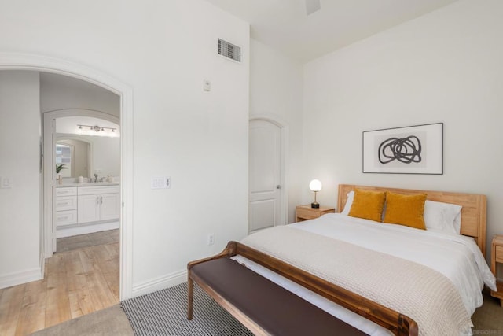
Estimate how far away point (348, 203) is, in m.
3.457
